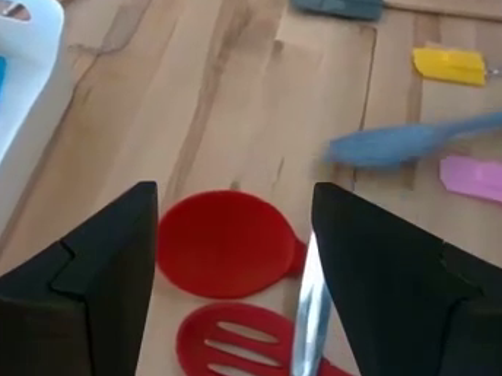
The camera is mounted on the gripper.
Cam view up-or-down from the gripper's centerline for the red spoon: Down
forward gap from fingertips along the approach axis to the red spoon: 15.3cm
